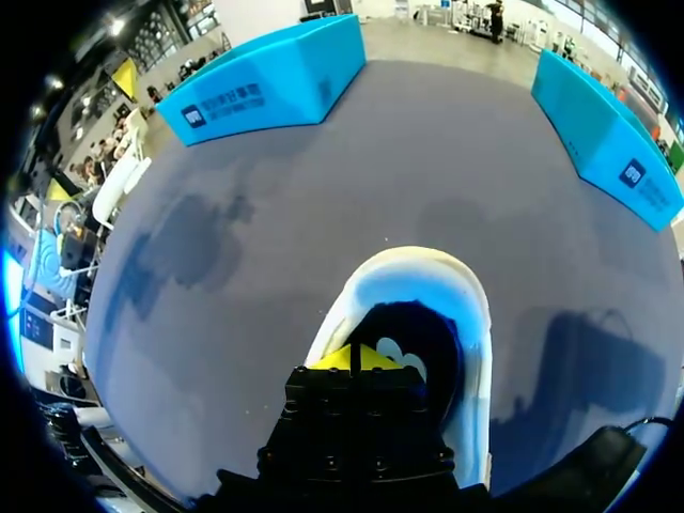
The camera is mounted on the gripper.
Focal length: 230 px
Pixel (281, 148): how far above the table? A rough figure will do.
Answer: It's 0 in up.
